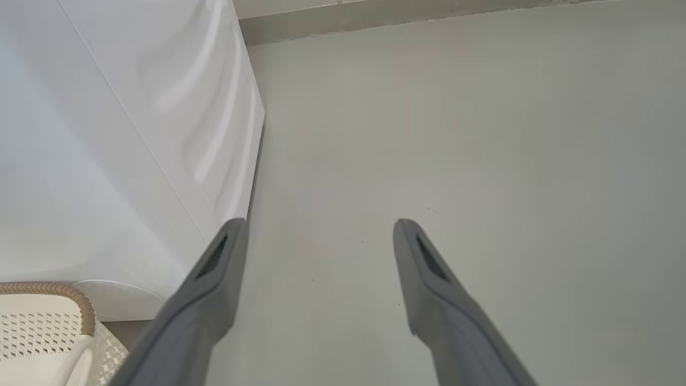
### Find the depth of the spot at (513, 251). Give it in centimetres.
approx. 51.4 cm

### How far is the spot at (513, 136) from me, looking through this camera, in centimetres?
approx. 66.6 cm

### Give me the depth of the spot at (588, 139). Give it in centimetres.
approx. 64.3 cm

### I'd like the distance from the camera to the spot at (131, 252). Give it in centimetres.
approx. 33.3 cm

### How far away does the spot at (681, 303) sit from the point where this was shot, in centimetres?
approx. 44.8 cm

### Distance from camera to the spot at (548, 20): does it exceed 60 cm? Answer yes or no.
yes

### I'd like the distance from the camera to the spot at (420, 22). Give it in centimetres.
approx. 99.9 cm

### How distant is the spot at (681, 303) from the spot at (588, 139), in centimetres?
approx. 29.1 cm

